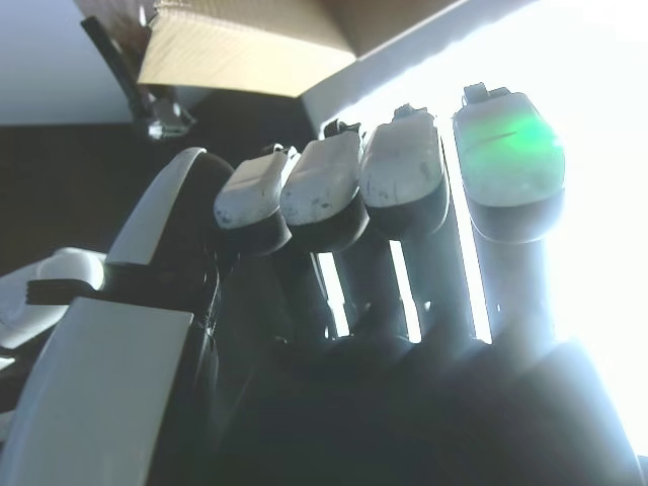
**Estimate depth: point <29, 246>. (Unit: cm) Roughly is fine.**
It's roughly 67 cm from the lens.

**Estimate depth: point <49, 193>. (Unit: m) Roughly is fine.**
Maybe 0.68 m.

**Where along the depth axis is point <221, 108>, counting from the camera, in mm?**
The depth is 663 mm.

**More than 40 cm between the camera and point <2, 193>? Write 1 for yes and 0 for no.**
1

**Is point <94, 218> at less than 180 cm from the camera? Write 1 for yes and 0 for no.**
1

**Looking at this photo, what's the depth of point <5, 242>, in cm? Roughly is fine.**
Close to 64 cm.

